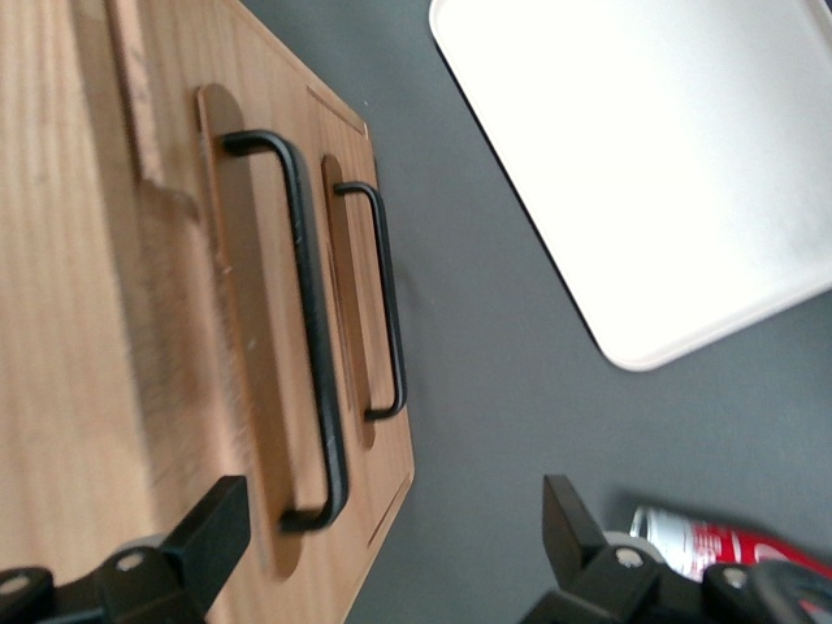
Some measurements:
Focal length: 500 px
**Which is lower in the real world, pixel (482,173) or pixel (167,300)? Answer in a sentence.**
Pixel (482,173) is lower.

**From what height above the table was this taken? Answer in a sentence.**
The camera is at 18.5 inches.

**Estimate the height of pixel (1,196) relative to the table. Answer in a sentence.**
It's 12.9 inches up.

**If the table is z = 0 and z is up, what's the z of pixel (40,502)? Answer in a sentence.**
Its height is 13.1 inches.

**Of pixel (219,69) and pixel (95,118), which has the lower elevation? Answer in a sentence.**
It's pixel (219,69).

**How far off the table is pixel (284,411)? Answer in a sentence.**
It's 10.0 inches up.

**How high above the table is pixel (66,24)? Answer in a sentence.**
It's 12.9 inches up.

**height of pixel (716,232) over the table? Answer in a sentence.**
It's 0.0 inches up.

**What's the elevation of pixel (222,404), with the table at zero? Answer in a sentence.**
It's 11.6 inches up.

